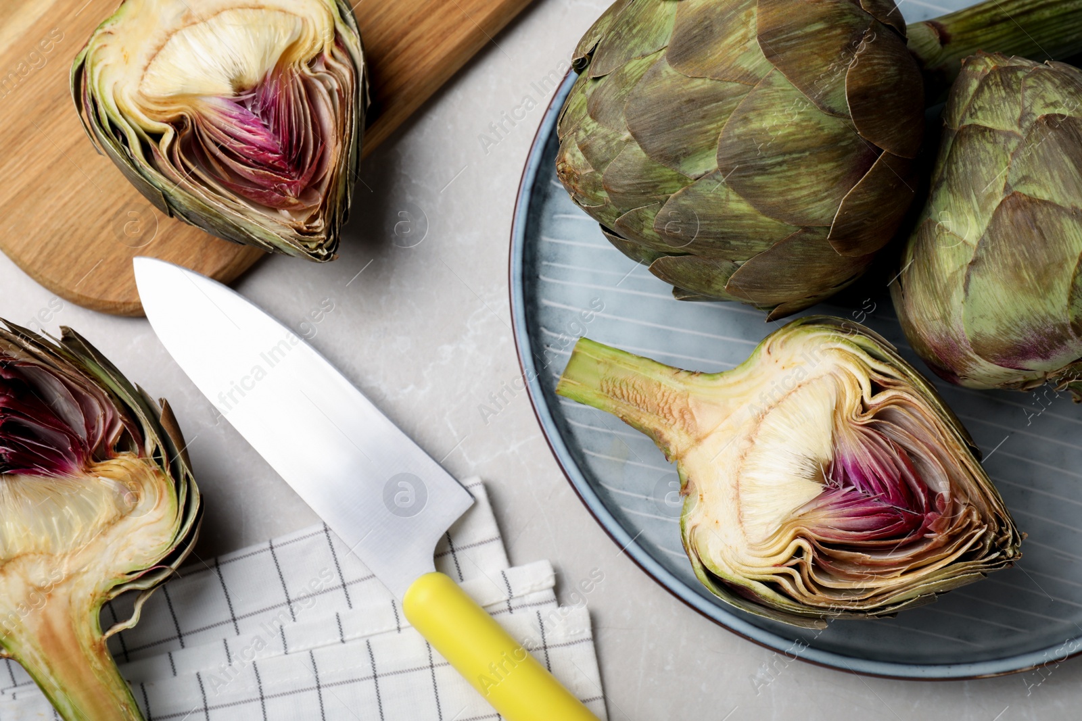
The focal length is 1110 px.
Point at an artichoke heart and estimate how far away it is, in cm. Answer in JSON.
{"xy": [813, 472], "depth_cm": 32.3}
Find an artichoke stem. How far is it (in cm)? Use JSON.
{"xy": [634, 392], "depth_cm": 34.6}
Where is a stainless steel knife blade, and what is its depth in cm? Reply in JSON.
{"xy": [306, 423], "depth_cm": 37.5}
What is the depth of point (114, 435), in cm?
37.1
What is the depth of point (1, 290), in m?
0.400
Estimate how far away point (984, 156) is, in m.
0.301
